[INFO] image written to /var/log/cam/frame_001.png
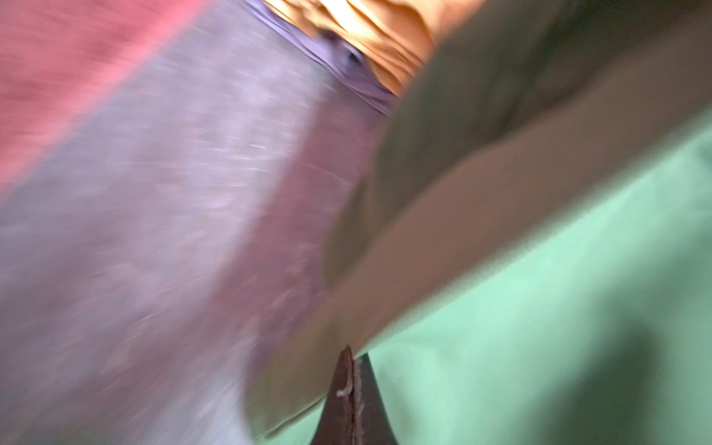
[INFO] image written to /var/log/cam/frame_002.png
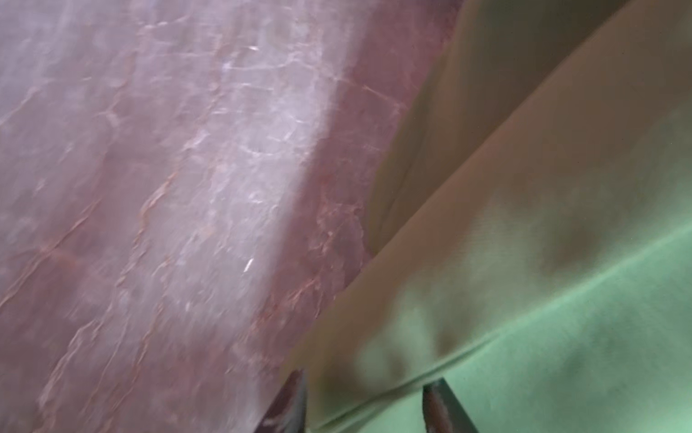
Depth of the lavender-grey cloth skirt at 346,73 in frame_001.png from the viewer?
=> Approx. 25.4 centimetres.
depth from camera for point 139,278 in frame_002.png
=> Approx. 15.4 centimetres.
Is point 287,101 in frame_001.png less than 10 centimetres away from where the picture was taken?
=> No.
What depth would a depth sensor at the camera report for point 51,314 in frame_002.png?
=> Approx. 15.2 centimetres.
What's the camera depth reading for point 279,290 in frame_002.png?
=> Approx. 14.9 centimetres.
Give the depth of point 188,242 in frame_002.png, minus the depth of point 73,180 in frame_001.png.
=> -5.9 centimetres.
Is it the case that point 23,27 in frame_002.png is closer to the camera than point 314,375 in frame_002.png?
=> No.
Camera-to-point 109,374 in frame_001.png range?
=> Approx. 17.3 centimetres.
